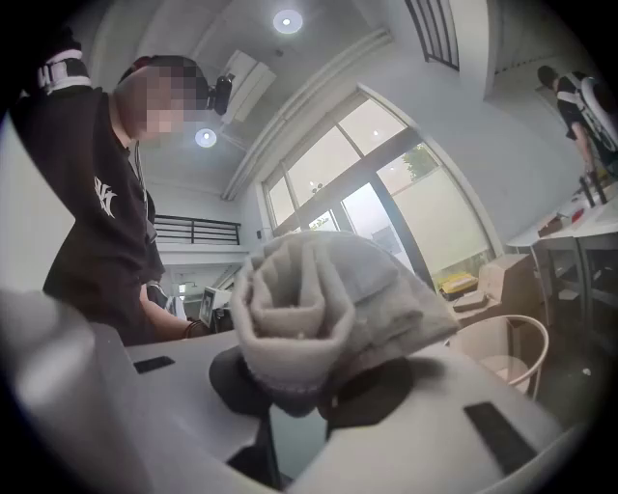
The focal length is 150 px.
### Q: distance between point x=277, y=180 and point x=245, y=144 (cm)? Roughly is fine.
149

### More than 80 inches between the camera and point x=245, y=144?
Yes.

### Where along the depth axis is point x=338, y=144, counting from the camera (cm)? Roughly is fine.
256

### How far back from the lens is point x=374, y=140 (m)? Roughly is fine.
2.10

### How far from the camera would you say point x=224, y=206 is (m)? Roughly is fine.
4.19

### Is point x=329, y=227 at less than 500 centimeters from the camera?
Yes.

